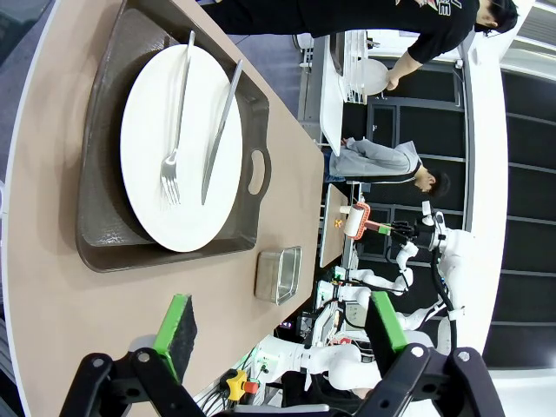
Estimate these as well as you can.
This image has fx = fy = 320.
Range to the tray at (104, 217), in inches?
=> approx. 11.0 in
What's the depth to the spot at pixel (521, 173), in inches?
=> approx. 133.3 in
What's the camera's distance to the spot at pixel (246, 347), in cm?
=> approx. 65.2 cm
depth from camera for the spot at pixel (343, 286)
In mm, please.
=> approx. 2364 mm
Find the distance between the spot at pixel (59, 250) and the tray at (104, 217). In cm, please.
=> approx. 6.1 cm
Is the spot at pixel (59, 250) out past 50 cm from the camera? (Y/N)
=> N
